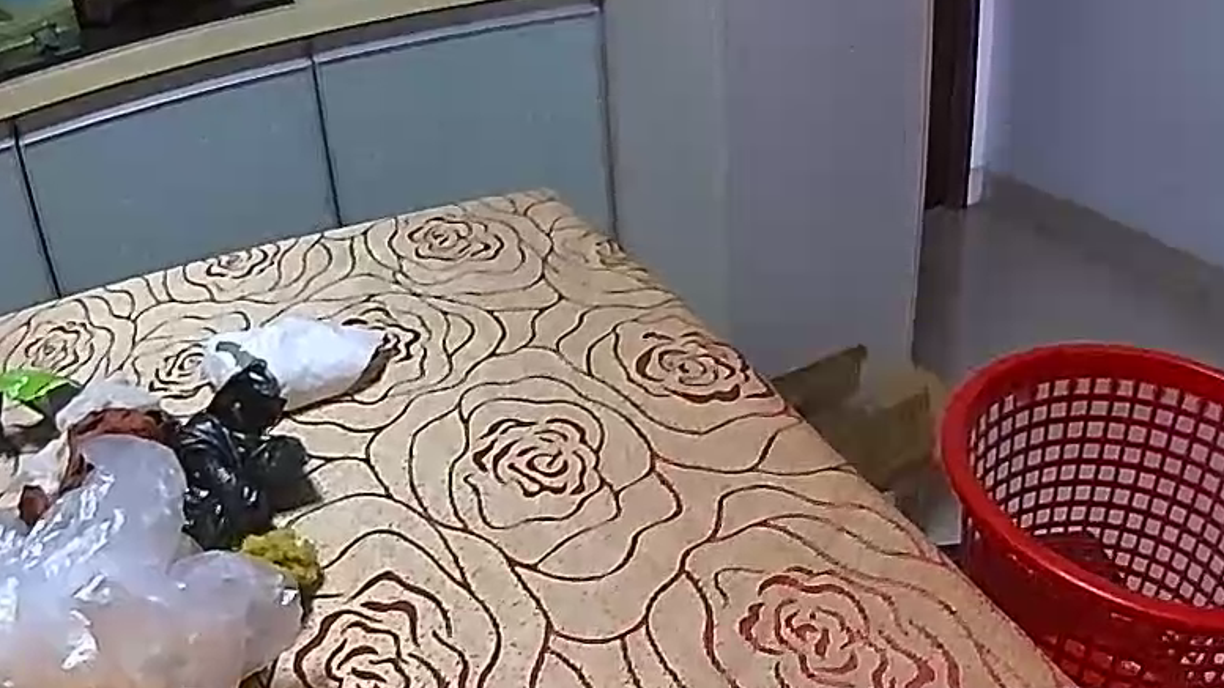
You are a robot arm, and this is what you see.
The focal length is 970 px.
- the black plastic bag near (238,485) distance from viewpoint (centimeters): 34.6
